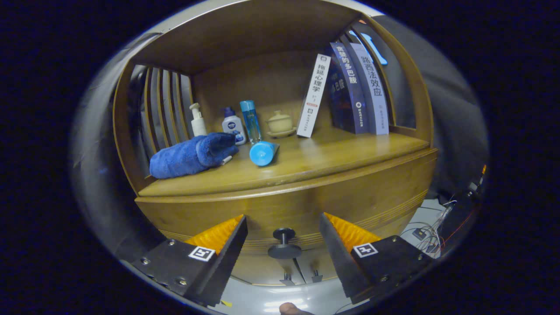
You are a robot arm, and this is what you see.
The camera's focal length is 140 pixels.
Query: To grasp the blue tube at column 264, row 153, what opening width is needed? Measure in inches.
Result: 1.3in
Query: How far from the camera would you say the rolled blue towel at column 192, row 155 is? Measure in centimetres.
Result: 19.5cm
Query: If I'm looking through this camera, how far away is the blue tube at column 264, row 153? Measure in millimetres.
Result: 179mm
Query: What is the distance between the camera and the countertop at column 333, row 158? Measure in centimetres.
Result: 17.6cm
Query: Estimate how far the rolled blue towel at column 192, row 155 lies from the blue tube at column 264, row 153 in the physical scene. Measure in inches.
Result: 4.8in
